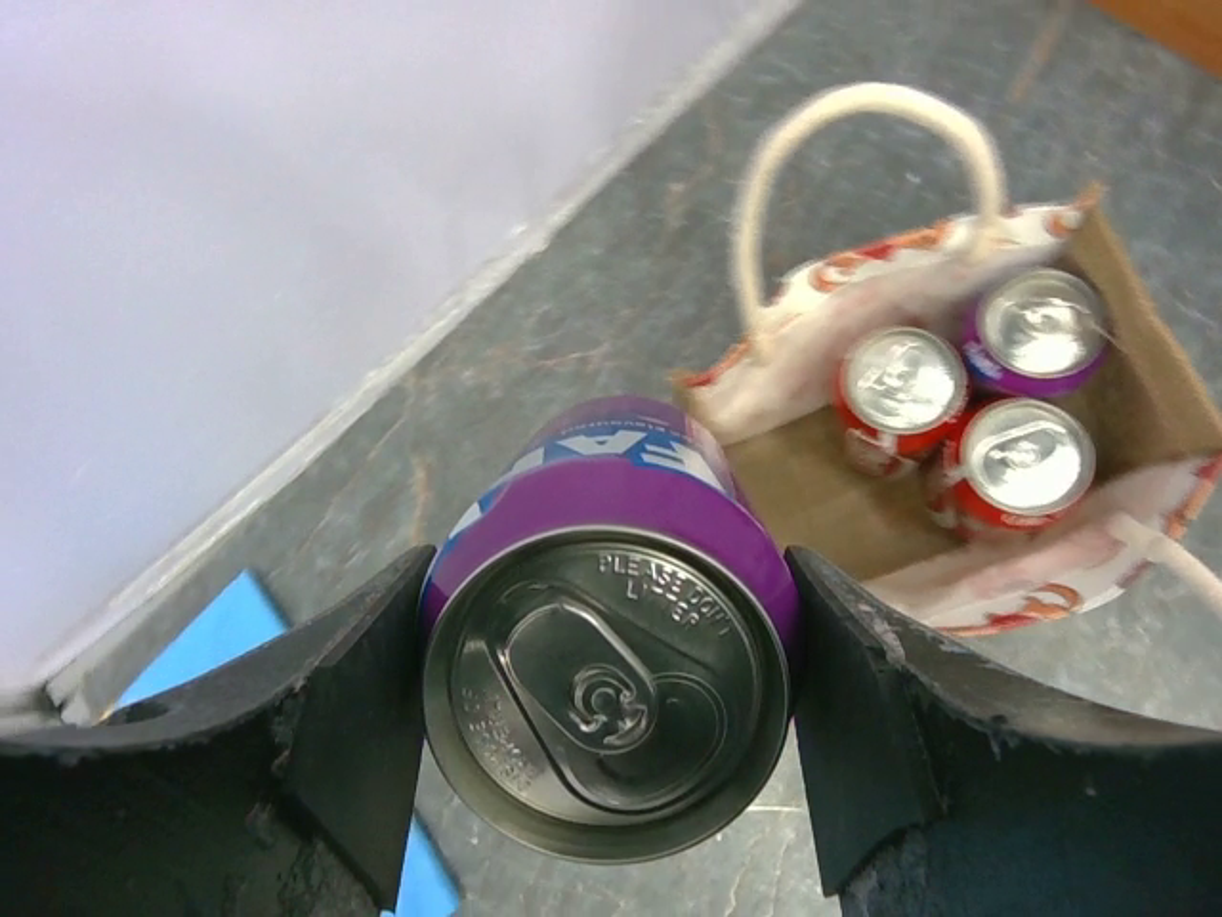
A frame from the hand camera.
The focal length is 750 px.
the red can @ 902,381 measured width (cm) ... 6.0
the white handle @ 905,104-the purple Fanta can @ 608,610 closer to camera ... purple Fanta can
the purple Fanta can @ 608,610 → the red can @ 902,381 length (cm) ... 29.9
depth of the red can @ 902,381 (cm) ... 36.4
